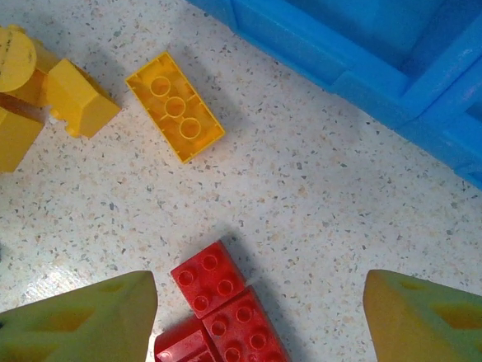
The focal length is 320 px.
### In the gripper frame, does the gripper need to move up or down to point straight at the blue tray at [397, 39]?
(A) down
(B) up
B

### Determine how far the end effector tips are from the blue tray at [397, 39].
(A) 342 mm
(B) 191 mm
B

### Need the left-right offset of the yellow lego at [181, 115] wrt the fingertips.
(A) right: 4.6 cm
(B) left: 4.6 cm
B

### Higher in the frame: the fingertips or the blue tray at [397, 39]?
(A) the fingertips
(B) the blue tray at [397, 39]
B

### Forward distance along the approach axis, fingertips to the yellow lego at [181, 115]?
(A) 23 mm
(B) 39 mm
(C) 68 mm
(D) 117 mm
D

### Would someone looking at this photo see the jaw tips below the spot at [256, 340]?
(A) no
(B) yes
A

